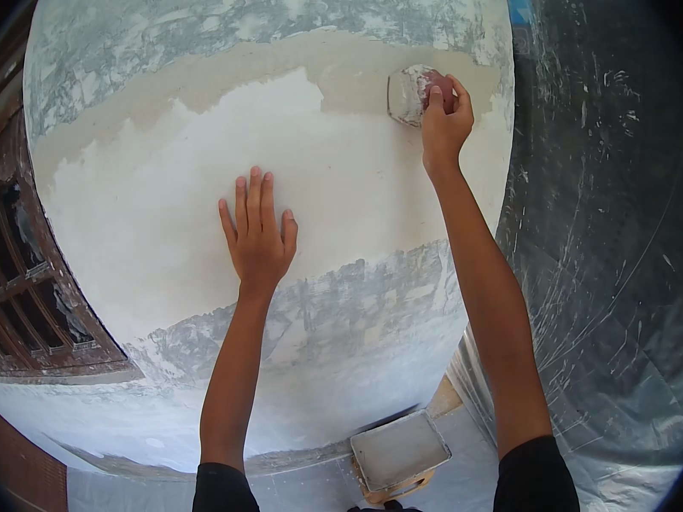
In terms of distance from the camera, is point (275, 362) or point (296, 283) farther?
point (275, 362)

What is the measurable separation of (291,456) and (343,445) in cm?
26.3

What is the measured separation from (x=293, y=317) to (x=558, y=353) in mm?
737

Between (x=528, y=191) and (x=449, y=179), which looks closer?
(x=449, y=179)

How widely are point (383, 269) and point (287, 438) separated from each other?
782 mm

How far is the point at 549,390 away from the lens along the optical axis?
1.868ft

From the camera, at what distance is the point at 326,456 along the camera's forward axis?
1.093m

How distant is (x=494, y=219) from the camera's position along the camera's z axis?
53.7cm

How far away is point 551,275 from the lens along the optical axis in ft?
1.690

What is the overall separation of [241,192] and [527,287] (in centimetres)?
75.3

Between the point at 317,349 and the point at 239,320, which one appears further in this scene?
the point at 317,349

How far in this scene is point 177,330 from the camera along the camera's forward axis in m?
0.410

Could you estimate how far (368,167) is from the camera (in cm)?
38.1

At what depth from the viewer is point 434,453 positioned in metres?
0.820

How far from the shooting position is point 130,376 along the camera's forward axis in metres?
0.435

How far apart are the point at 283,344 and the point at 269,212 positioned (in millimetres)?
301

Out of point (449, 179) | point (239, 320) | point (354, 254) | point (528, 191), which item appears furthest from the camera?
point (528, 191)

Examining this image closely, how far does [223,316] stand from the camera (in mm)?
436

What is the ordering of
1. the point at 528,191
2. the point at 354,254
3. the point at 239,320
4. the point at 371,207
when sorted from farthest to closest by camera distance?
the point at 528,191 > the point at 354,254 > the point at 371,207 > the point at 239,320

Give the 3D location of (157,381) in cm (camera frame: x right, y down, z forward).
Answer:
(-43.9, 29.8, 45.8)

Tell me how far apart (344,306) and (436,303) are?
0.255m

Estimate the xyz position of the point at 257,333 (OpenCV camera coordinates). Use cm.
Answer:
(-12.3, 11.3, 35.9)

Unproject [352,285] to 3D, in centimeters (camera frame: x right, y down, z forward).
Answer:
(2.0, 5.6, 49.3)
